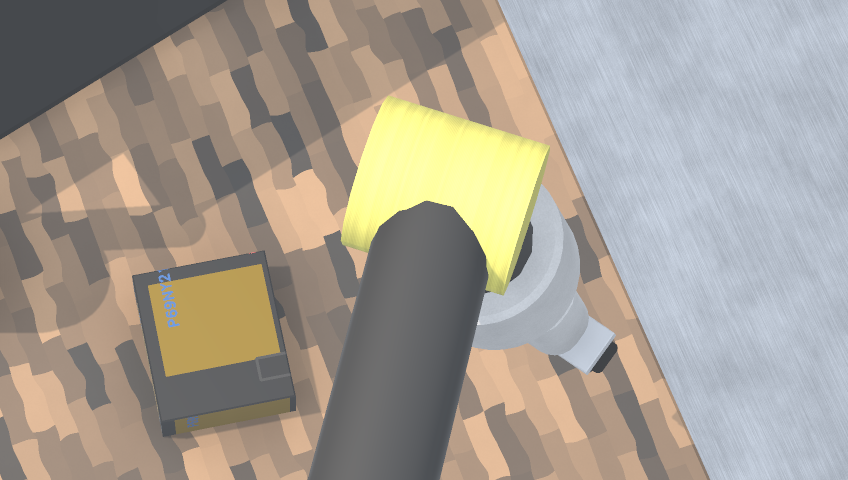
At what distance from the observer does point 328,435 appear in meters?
1.17

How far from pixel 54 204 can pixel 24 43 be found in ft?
0.31

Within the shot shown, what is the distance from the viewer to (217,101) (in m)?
1.71

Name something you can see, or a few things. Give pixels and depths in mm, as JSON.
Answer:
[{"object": "box", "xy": [214, 343], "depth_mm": 1630}]

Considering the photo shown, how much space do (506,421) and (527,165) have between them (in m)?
0.44

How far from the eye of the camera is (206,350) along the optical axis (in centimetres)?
162.8

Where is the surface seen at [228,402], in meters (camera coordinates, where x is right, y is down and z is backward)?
(-0.103, 0.086, -1.619)

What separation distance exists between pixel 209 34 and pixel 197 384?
216mm

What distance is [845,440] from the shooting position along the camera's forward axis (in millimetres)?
2382

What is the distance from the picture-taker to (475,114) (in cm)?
171.1

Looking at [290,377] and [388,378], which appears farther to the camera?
[290,377]

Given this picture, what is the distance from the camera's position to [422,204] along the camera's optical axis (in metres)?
1.22

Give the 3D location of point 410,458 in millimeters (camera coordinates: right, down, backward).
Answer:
(-5, 83, -1162)

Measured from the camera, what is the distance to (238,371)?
5.331 ft

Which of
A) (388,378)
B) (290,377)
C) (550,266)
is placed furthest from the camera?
(290,377)

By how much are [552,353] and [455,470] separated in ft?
0.84

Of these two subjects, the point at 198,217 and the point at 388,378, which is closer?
the point at 388,378

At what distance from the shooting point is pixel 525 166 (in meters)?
1.22
